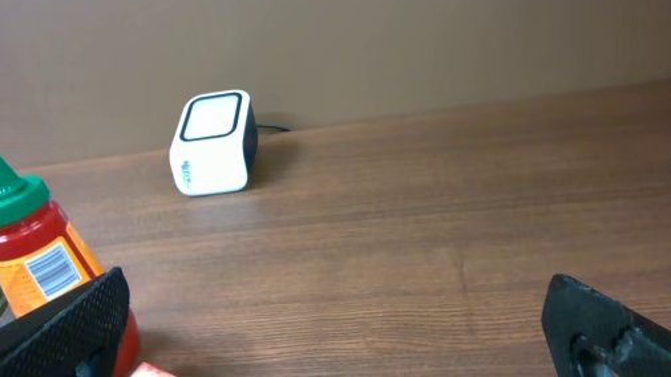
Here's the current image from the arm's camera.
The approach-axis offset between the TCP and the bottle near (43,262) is 127 millimetres.
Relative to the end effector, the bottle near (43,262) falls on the left.
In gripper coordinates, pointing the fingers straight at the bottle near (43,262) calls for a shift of 175 millimetres left and 103 millimetres down.
